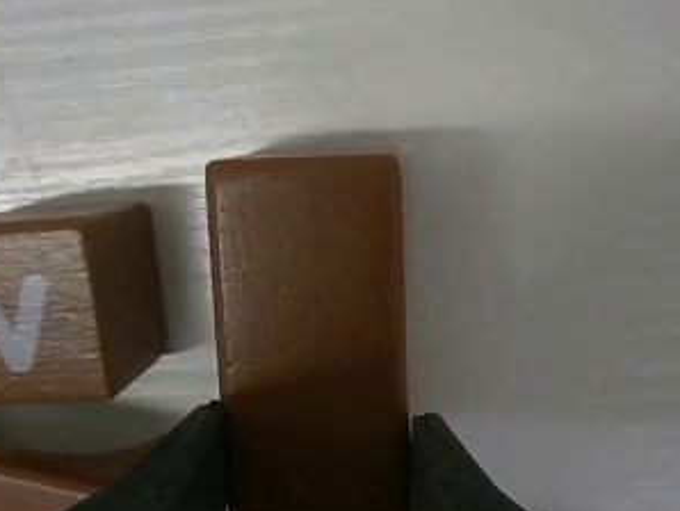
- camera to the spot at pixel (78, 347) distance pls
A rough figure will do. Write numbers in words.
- one hundred forty-three millimetres
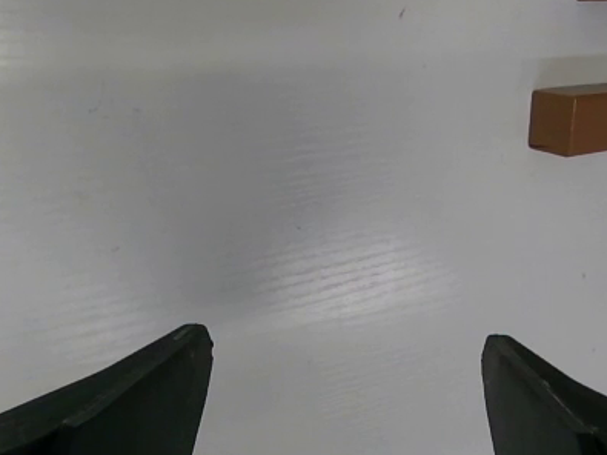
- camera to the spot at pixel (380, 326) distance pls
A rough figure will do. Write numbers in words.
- three hundred twelve millimetres
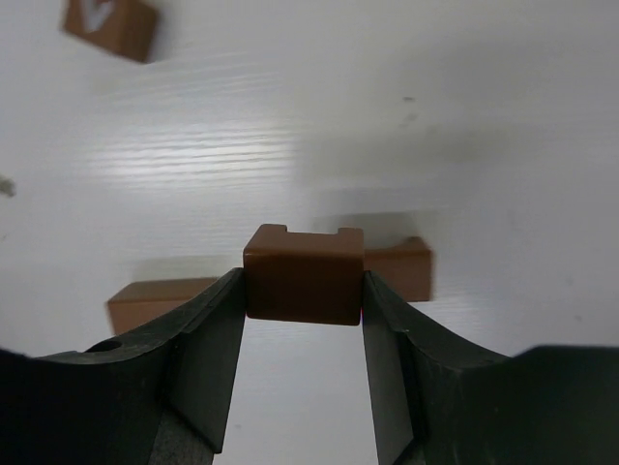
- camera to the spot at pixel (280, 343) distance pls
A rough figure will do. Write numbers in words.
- two hundred fifty-three millimetres
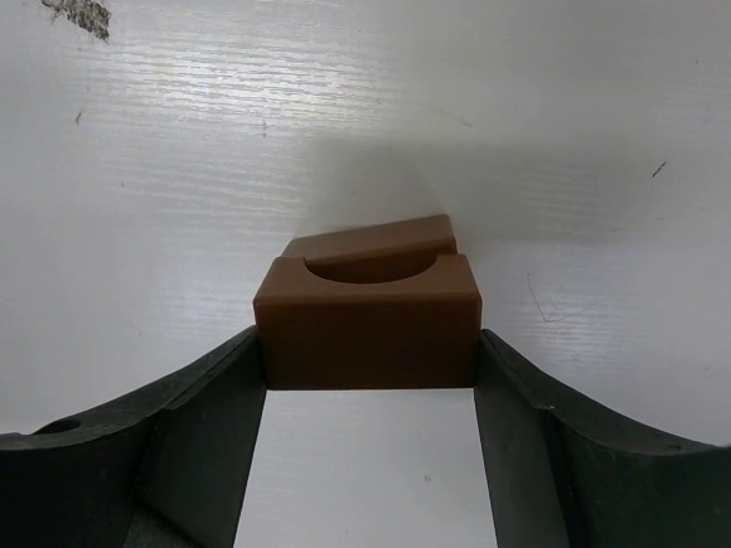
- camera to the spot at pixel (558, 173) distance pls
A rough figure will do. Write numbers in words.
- one hundred sixty-nine millimetres
